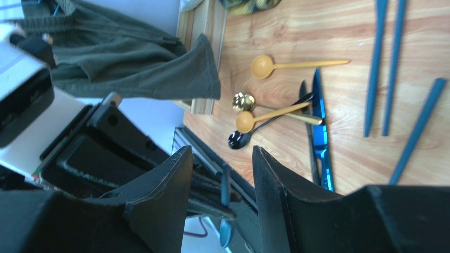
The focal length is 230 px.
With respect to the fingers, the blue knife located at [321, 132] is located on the right.
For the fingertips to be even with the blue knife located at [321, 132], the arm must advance ten centimetres.
